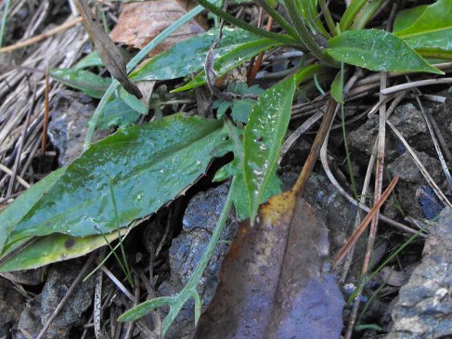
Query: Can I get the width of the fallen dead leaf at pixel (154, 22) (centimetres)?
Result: 1.7
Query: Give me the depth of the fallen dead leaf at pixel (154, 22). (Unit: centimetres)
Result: 29.3
